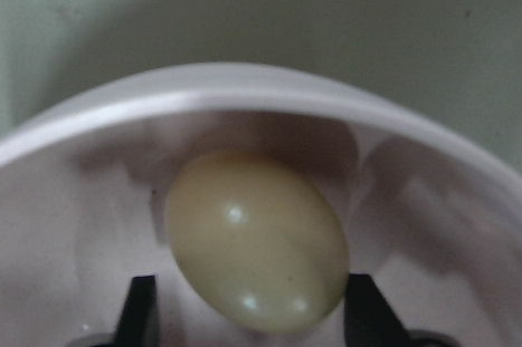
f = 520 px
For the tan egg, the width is 5 cm.
